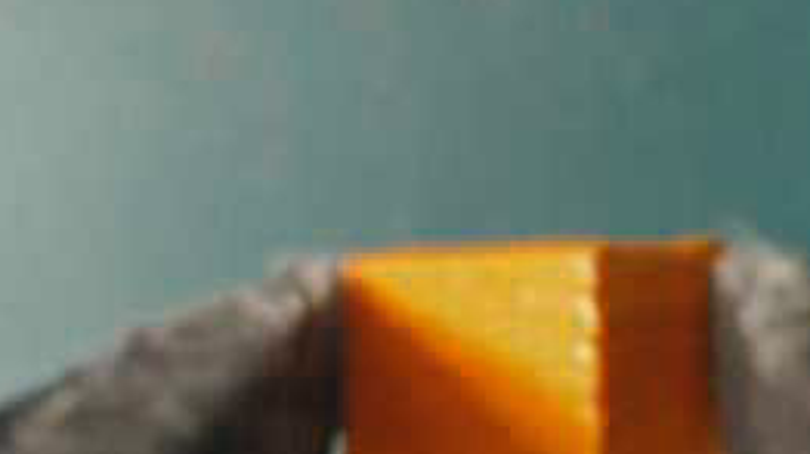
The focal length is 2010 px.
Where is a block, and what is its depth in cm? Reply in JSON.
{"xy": [530, 381], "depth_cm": 14.1}
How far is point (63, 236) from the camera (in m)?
0.182
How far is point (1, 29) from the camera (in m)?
0.182
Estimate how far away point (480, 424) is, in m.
0.143
